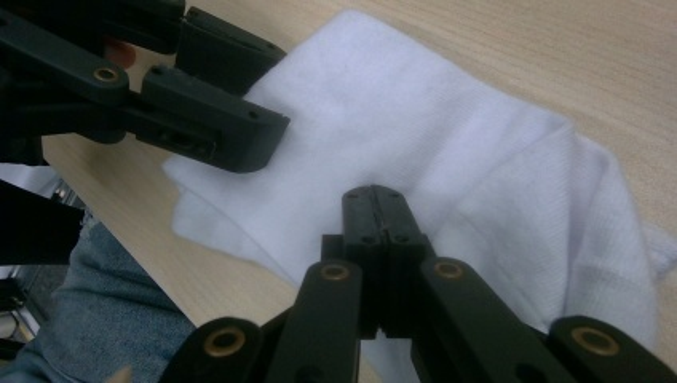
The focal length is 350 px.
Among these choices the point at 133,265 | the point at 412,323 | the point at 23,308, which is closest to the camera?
the point at 412,323

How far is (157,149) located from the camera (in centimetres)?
16.1

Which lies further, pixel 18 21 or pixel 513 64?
pixel 513 64

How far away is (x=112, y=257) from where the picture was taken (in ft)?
0.705

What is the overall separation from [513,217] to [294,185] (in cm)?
6.8

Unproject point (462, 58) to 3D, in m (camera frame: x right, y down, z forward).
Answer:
(0.042, -0.045, 0.117)

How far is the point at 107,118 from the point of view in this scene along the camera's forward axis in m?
0.085

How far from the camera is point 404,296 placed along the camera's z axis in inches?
2.93

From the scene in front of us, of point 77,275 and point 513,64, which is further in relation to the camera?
point 77,275

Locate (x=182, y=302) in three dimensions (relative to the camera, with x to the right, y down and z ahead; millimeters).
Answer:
(-65, 47, 145)

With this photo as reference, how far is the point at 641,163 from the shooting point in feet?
0.312

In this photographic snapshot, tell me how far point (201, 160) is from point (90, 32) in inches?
2.44

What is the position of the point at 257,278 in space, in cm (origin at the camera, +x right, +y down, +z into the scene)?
(-3.1, 3.4, 13.3)

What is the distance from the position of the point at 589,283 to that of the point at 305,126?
8.8 centimetres

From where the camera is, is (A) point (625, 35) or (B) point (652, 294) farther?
(A) point (625, 35)

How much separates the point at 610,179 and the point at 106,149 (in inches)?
8.17

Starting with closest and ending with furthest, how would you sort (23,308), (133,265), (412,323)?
(412,323)
(133,265)
(23,308)

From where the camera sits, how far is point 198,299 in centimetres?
14.2

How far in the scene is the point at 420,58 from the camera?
106 mm

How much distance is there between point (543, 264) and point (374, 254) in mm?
48

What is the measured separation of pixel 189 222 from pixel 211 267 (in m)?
0.025

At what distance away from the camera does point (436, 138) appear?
4.21 inches

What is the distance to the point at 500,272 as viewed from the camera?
0.087 meters
